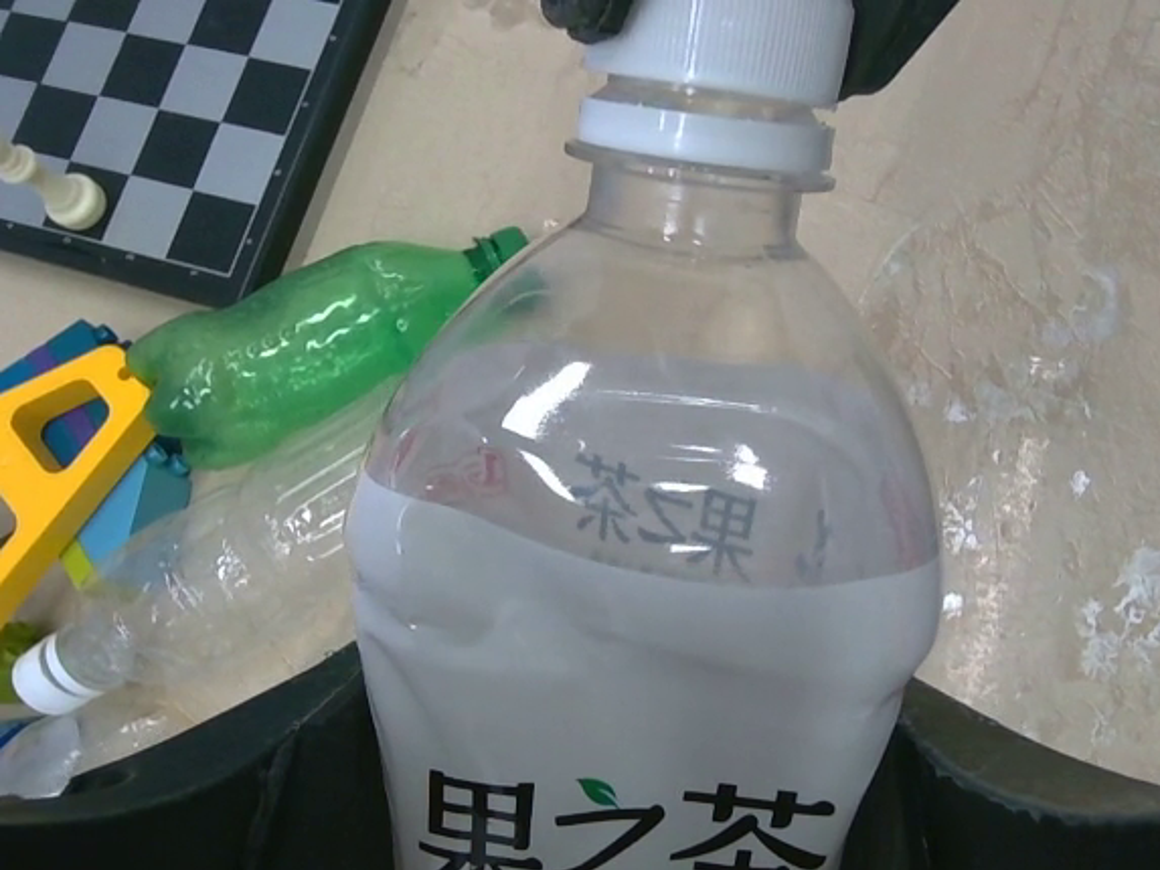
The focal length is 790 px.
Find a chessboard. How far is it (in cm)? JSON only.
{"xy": [199, 110], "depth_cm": 36.9}
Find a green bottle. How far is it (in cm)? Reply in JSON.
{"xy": [239, 375], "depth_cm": 29.8}
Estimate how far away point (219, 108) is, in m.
0.368
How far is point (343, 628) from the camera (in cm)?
32.3
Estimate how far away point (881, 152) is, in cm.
34.1
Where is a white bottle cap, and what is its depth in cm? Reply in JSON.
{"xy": [47, 688], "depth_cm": 30.2}
